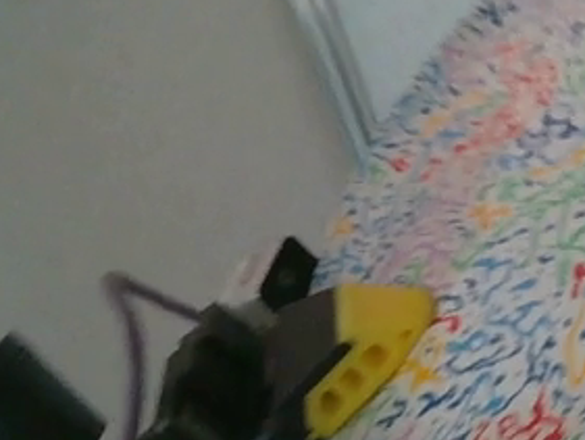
### I'm trying to figure out if pixel (440, 315) or pixel (103, 388) is closer to the camera. Which?
Between pixel (440, 315) and pixel (103, 388), the one more in the foreground is pixel (440, 315).

### I'm trying to figure out if pixel (421, 84) or pixel (142, 201) is closer to the camera. Which?
Between pixel (421, 84) and pixel (142, 201), the one more in the foreground is pixel (421, 84).

### I'm trying to figure out if pixel (533, 382) or pixel (438, 113) is closer to the camera. Which?
Between pixel (533, 382) and pixel (438, 113), the one more in the foreground is pixel (533, 382).

### Where along the depth axis is pixel (150, 259), counting from the camera, in inches? No need to be exact.
The camera is separated from pixel (150, 259) by 31in.

